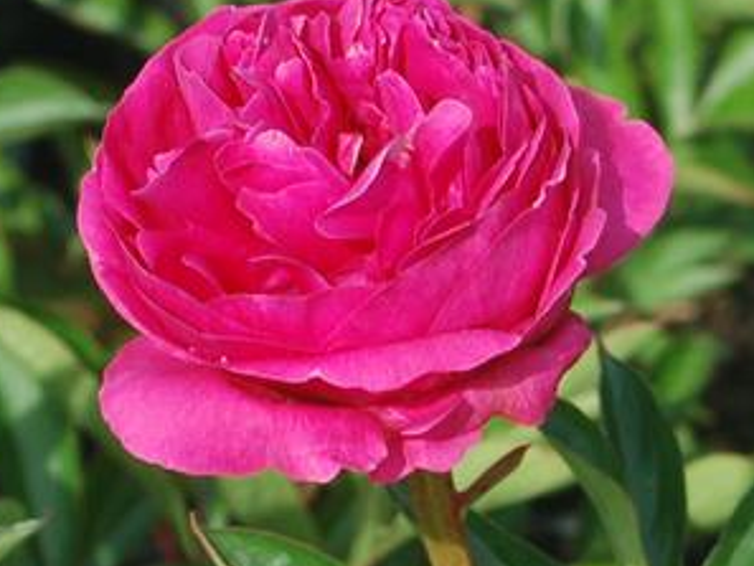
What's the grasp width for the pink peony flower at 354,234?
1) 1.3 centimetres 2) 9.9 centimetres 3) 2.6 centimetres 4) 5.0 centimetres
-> 2)
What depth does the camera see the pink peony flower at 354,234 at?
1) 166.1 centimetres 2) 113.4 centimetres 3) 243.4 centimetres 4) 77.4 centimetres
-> 4)
